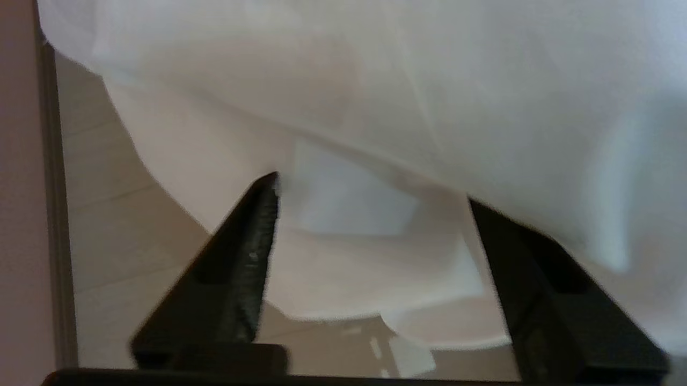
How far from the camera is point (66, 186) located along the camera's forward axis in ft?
2.615

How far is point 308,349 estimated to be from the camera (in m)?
0.691

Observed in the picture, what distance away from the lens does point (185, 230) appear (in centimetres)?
74.1

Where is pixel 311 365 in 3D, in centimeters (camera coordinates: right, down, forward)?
(-6.5, 33.6, 68.8)

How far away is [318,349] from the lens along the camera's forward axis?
27.21 inches

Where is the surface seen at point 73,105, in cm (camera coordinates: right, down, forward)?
(-64.2, -21.6, 81.8)

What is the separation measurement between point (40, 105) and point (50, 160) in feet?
0.503

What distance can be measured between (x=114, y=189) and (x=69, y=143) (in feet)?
0.552

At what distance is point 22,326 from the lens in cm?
69.2

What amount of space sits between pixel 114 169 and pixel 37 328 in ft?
1.190

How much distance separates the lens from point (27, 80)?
861 mm

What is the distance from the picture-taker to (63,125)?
81.4cm

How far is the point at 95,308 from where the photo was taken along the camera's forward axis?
74.5 cm

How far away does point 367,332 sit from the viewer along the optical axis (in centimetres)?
69.8

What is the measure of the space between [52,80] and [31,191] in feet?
0.980

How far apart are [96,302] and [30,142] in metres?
0.416

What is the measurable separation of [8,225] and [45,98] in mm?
338

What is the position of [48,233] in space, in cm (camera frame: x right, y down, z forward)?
(-66.8, 8.3, 77.8)
